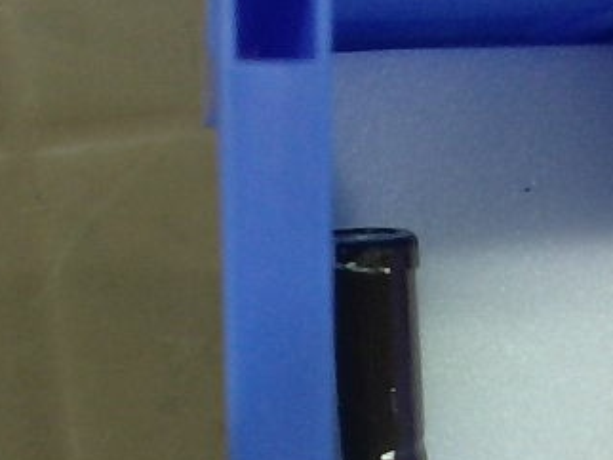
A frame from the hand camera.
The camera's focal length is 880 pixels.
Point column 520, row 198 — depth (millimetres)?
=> 313 millimetres
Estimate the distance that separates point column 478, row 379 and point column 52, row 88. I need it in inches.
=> 7.4 inches
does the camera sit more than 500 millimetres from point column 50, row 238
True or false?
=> false
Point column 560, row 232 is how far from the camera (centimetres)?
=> 31.6 centimetres
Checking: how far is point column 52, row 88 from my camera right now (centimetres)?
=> 32.2 centimetres
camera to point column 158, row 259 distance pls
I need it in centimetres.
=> 32.6 centimetres
